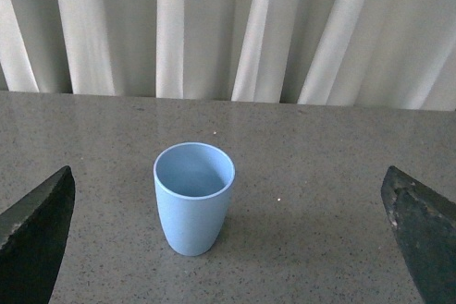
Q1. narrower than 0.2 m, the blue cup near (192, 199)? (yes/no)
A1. yes

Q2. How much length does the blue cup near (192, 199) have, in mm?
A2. around 118 mm

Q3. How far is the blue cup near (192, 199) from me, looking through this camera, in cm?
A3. Approximately 31.9 cm.

